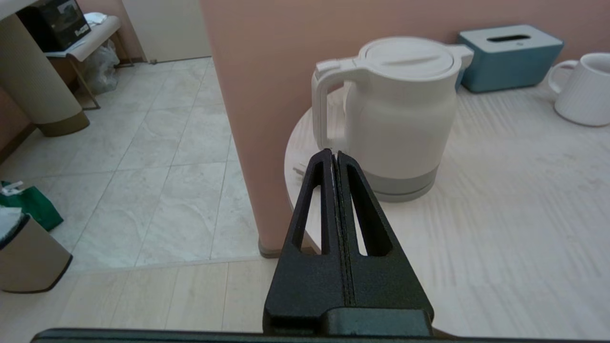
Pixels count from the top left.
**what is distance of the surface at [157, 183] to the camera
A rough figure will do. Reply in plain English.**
The camera sees the surface at [157, 183] at a depth of 1.5 m.

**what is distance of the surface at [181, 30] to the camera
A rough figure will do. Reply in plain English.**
The camera sees the surface at [181, 30] at a depth of 2.4 m.

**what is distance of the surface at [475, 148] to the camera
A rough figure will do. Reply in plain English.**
The camera sees the surface at [475, 148] at a depth of 0.5 m.

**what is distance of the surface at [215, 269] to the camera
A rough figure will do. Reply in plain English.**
The camera sees the surface at [215, 269] at a depth of 1.2 m.

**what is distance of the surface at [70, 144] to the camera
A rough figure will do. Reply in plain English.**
The camera sees the surface at [70, 144] at a depth of 1.8 m.

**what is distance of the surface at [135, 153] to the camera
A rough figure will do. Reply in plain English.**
The camera sees the surface at [135, 153] at a depth of 1.7 m.

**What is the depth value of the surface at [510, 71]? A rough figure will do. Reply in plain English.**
The depth of the surface at [510, 71] is 0.6 m.

